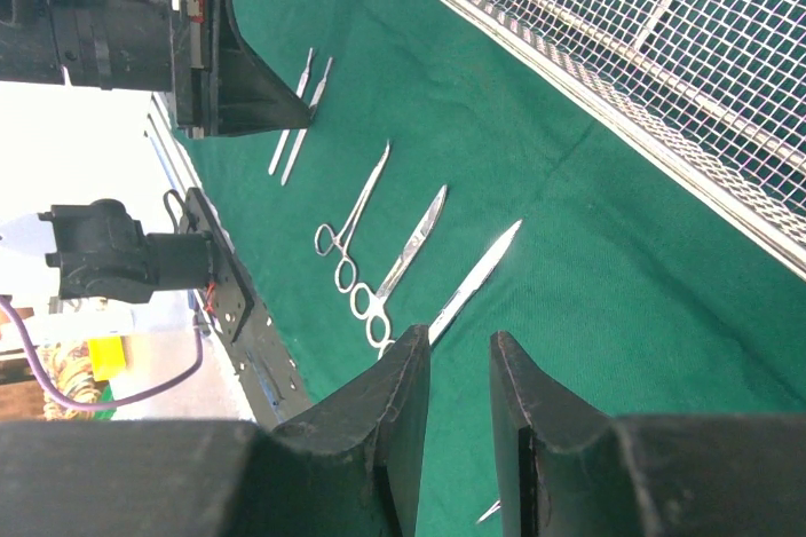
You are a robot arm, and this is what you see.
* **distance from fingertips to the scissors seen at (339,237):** 267 millimeters.
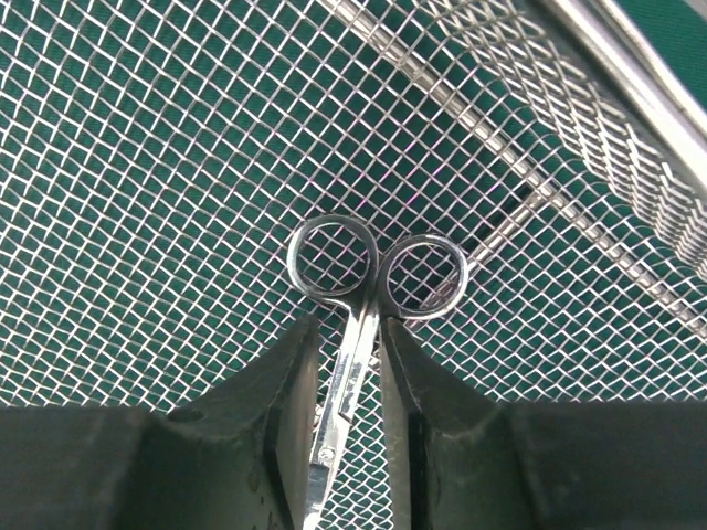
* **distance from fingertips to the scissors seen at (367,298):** 13 millimeters.
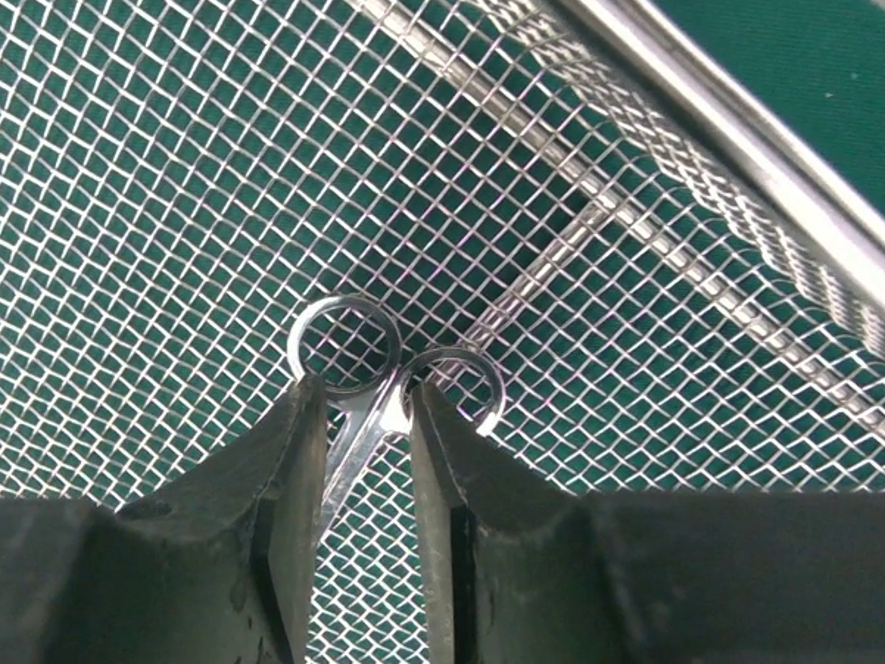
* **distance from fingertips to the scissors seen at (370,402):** 5 millimeters.
